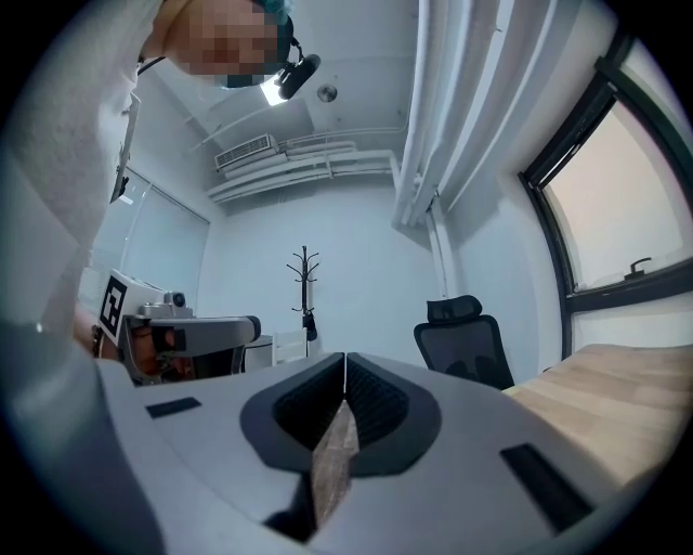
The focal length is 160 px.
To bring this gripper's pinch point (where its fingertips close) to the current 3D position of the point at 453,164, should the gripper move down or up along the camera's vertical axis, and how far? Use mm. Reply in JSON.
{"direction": "up", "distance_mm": 905}

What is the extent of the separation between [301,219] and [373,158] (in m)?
1.212

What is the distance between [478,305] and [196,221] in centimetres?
322.8

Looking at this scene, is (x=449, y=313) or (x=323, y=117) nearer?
(x=449, y=313)

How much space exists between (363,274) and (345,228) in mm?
634

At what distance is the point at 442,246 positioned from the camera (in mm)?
1317

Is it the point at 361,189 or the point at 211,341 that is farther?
the point at 361,189

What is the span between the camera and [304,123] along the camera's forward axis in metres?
1.710

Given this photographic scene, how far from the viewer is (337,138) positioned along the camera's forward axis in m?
1.810

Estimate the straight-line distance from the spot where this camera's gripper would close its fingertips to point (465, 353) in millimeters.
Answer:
919

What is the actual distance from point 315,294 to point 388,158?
1.833 m

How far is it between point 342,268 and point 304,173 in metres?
1.339

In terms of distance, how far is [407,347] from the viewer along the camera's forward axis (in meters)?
1.583

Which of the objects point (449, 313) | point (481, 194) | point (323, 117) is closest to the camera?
point (449, 313)

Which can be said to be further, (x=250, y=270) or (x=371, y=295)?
(x=250, y=270)

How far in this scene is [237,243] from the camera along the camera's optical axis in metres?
2.164

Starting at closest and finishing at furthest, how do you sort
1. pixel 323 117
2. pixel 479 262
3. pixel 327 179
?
pixel 479 262 → pixel 323 117 → pixel 327 179

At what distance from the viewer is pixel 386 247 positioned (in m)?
1.879

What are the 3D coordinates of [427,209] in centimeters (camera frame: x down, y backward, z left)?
(-60.5, -150.9, -82.7)

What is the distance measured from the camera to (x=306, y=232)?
2.055 meters

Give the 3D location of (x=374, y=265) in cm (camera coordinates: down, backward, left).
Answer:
(-4.9, -184.1, -32.2)

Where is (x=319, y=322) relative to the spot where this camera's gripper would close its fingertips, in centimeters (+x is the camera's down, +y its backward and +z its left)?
(53.6, -163.8, 27.9)

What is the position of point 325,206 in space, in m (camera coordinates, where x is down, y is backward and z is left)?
(-0.856, -2.137, 0.279)

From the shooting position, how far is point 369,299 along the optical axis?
5.732 feet

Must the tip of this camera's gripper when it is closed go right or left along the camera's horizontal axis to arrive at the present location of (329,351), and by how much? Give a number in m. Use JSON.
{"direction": "left", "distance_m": 0.168}

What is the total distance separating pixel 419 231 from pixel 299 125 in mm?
2133

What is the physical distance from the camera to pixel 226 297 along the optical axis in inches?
76.62
